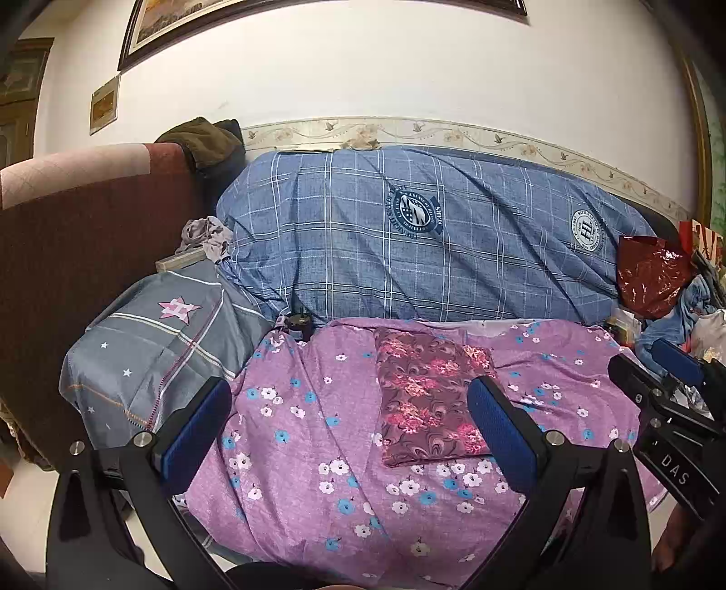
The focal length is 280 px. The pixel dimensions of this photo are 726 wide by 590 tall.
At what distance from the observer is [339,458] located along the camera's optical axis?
1.117ft

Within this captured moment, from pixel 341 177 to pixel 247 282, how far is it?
36.0 centimetres

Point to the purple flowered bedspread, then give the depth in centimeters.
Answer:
[308,435], 38.3 centimeters

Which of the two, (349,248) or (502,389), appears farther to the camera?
(349,248)

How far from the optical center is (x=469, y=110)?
741 millimetres

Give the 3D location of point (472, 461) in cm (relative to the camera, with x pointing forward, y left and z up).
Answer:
(32.3, -17.8, -23.8)

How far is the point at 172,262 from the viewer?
0.642 metres

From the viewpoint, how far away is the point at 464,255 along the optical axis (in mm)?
628

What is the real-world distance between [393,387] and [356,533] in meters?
0.231

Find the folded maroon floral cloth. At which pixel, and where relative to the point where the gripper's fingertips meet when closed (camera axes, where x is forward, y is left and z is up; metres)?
(431,400), offset (0.267, -0.129, -0.124)

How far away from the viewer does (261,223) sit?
2.242ft

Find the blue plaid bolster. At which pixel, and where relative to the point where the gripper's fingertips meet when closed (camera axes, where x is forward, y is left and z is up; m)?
(408, 236), offset (0.528, -0.147, 0.182)

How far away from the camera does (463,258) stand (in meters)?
0.630

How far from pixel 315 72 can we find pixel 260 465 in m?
1.113

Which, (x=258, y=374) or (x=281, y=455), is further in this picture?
(x=258, y=374)

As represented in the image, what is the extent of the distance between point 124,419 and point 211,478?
0.519ft

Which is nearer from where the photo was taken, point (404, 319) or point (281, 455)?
point (281, 455)

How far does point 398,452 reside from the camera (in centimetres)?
32.7

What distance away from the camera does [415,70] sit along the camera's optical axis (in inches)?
27.98

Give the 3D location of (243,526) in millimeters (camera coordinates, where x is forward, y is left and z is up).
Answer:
(243, 131, -287)
